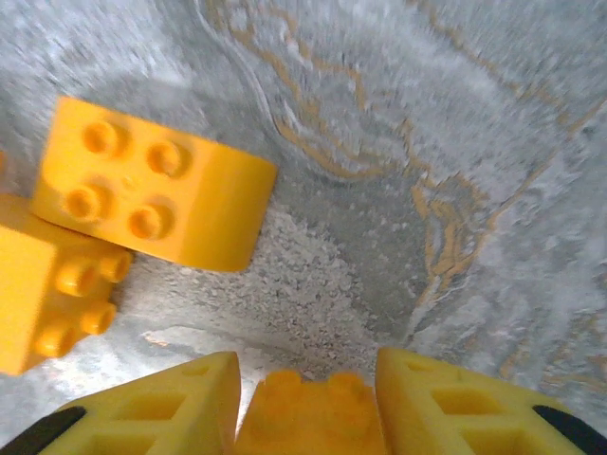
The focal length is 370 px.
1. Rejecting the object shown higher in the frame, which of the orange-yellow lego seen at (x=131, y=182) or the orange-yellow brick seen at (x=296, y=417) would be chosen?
The orange-yellow brick
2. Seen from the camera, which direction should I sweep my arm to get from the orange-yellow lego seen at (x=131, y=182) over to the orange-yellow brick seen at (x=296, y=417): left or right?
Right
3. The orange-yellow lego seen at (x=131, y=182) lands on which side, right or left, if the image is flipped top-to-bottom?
Left
